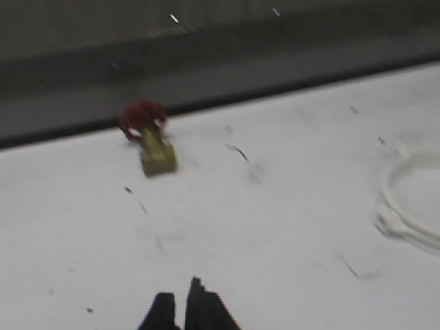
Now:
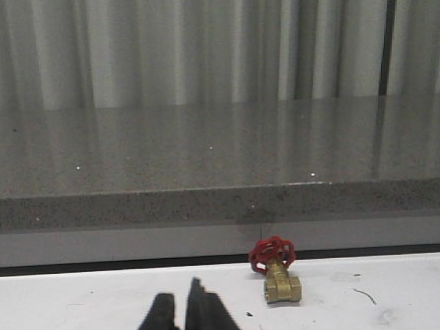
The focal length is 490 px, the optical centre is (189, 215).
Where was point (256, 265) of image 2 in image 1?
[128, 132]
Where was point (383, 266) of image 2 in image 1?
[252, 113]
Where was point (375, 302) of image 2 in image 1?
[246, 157]
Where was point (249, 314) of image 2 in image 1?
[127, 190]
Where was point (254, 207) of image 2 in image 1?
[117, 67]
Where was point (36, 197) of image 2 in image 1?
out of view
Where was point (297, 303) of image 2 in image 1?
[173, 169]
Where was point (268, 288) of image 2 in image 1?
[144, 160]
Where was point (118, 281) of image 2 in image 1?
out of view
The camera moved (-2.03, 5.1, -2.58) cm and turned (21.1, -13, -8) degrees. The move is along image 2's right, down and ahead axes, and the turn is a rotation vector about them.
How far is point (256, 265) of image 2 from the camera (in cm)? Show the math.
In image 1: (128, 132)
Lens distortion: small
Corrected for the turn = (128, 132) rotated by (-21.1, 13, 8) degrees = (240, 315)
Disparity in y = 315 - 265 = 50 px
Pixels from centre = 315 - 215 = 100 px
Depth = (focal length * move down - pixels from centre * move ahead) / disparity = (490 * 5.1 - 100 * (-2.58)) / 50 = (2499 - (-258)) / 50 = 2757 / 50 = 55.1 cm
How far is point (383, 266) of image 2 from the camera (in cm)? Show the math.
In image 1: (252, 113)
Lens distortion: small
Corrected for the turn = (252, 113) rotated by (-21.1, 13, 8) degrees = (372, 314)
Disparity in y = 314 - 266 = 48 px
Pixels from centre = 314 - 215 = 99 px
Depth = (focal length * move down - pixels from centre * move ahead) / disparity = (490 * 5.1 - 99 * (-2.58)) / 48 = (2499 - (-255.42)) / 48 = 2754.42 / 48 = 57.4 cm
